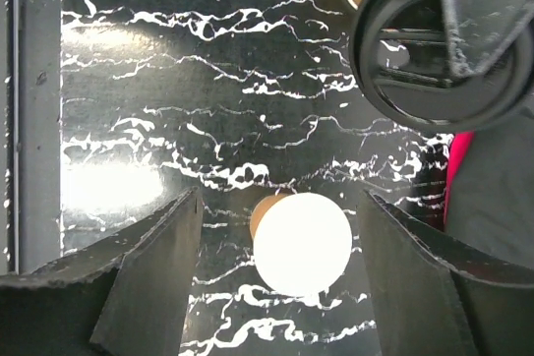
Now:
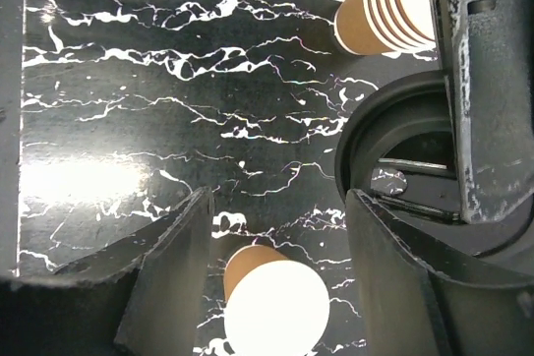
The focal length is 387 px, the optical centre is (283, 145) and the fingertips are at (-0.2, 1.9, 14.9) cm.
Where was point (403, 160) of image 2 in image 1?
[403, 29]
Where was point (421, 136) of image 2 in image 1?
[417, 4]
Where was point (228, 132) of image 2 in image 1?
[249, 88]
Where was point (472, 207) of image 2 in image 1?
[459, 61]
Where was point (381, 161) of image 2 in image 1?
[384, 31]
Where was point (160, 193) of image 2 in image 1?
[188, 145]
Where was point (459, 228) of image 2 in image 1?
[450, 92]
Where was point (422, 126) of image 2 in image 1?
out of view
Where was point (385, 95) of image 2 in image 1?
out of view
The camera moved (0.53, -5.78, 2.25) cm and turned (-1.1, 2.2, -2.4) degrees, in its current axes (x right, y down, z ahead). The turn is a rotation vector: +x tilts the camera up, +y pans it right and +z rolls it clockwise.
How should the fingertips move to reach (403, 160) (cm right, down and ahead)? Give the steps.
Same point in image 1: (403, 29)
Lens distortion: small
With the camera's turn undone = (403, 29) rotated by (1.1, -2.2, 2.4) degrees = (392, 27)
Parallax in y = 27 - 160 = -133 px
Pixels from centre = 27 - 145 = -118 px
Depth = (focal length * move down - pixels from centre * move ahead) / parallax = (387 * (-5.78) - (-118) * 2.25) / (-133) = (-2236.86 - (-265.5)) / (-133) = -1971.36 / (-133) = 14.8 cm
Right of the camera = (x - centre x) * depth / focal length = (403 - 283) * 14.8 / 387 = 4.6 cm
Down from the camera = (y - centre y) * depth / focal length = (160 - 145) * 14.8 / 387 = 0.6 cm
From the fingertips = (right, down, depth) - fingertips = (4.6, 0.6, 14.8) - (-0.2, 1.9, 14.9) = (4.8, -1.3, -0.1) cm
Is that point where the fingertips would close? maybe
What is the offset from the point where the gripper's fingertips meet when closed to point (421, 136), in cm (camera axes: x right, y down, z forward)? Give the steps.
Same point in image 1: (417, 4)
Lens distortion: small
With the camera's turn undone = (417, 4) rotated by (1.1, -2.2, 2.4) degrees = (407, 3)
Parallax in y = 3 - 136 = -133 px
Pixels from centre = 3 - 145 = -142 px
Depth = (focal length * move down - pixels from centre * move ahead) / parallax = (387 * (-5.78) - (-142) * 2.25) / (-133) = (-2236.86 - (-319.5)) / (-133) = -1917.36 / (-133) = 14.4 cm
Right of the camera = (x - centre x) * depth / focal length = (421 - 283) * 14.4 / 387 = 5.1 cm
Down from the camera = (y - centre y) * depth / focal length = (136 - 145) * 14.4 / 387 = -0.3 cm
From the fingertips = (right, down, depth) - fingertips = (5.1, -0.3, 14.4) - (-0.2, 1.9, 14.9) = (5.3, -2.2, -0.5) cm
Is that point where the fingertips would close? no
